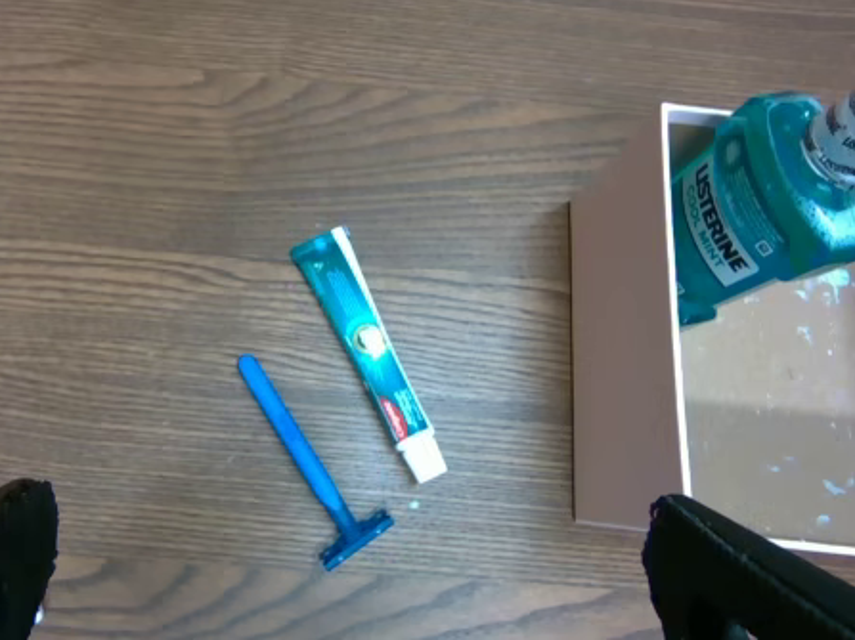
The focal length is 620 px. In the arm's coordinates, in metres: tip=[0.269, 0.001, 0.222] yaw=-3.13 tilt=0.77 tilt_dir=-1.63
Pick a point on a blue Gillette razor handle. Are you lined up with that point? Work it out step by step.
Blue Gillette razor handle: pixel (356, 532)
Going straight down, the gripper lands at: (309, 503)
Error right in the picture ≈ 0.023 m
Error up in the picture ≈ -0.012 m
Picture right, in the arm's axes = (cos(yaw), sin(yaw)) = (cos(-3.13), sin(-3.13)) = (-1.000, -0.012)
Picture up, in the arm's axes = (-sin(yaw), cos(yaw)) = (0.012, -1.000)
Move = error right × picture right + error up × picture up = 0.023 × (-1.000, -0.012) + (-0.012) × (0.012, -1.000) = (-0.023, 0.012) m
New position = tip + move = (0.269, 0.001) + (-0.023, 0.012) = (0.246, 0.013) m
Distance to move = √((-0.023)² + 0.012²) = 0.026 m
Lined up (within 0.02 m)? 0.026 ≥ 0.02, so no
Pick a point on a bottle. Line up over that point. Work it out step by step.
Bottle: pixel (773, 193)
Going straight down, the gripper lands at: (309, 503)
Error right in the picture ≈ 0.171 m
Error up in the picture ≈ 0.115 m
Picture right, in the arm's axes = (cos(yaw), sin(yaw)) = (cos(-3.13), sin(-3.13)) = (-1.000, -0.012)
Picture up, in the arm's axes = (-sin(yaw), cos(yaw)) = (0.012, -1.000)
Move = error right × picture right + error up × picture up = 0.171 × (-1.000, -0.012) + 0.115 × (0.012, -1.000) = (-0.170, -0.117) m
New position = tip + move = (0.269, 0.001) + (-0.170, -0.117) = (0.099, -0.116) m
Distance to move = √((-0.170)² + (-0.117)²) = 0.206 m
Lined up already (within 0.02 m)? 0.206 ≥ 0.02, so no
